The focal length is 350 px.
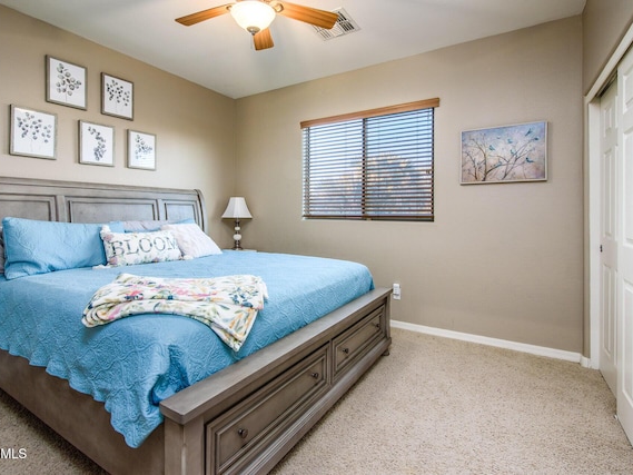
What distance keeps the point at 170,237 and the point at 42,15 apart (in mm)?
1943

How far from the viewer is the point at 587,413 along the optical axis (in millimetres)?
2081

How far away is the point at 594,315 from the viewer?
8.70 ft

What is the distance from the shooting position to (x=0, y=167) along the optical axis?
254 cm

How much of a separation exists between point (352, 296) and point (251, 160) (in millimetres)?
2642

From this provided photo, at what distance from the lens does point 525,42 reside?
2.94 metres

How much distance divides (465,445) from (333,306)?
3.21 ft

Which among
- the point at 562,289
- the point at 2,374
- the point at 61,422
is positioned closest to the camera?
the point at 61,422

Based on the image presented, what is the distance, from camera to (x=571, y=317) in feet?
9.38

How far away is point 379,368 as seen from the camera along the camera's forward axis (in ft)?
8.63

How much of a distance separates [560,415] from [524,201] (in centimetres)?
163

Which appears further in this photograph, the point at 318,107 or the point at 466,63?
the point at 318,107

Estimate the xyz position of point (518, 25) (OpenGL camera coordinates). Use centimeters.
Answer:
(162, 170, -290)

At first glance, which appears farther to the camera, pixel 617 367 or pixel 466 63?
pixel 466 63

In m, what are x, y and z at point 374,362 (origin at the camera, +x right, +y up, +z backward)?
(0.42, -0.91, -2.61)

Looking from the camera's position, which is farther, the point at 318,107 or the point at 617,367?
the point at 318,107

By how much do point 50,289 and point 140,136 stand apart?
217 centimetres

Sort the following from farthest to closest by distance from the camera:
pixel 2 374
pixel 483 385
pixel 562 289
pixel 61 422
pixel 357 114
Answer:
pixel 357 114, pixel 562 289, pixel 483 385, pixel 2 374, pixel 61 422

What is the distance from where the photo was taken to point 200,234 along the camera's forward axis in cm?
332

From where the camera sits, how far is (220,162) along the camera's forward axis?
14.5 feet

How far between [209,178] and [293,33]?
6.44 ft

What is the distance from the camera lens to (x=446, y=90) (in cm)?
329

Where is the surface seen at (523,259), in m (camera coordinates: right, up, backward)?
(1.71, -0.18, -3.01)
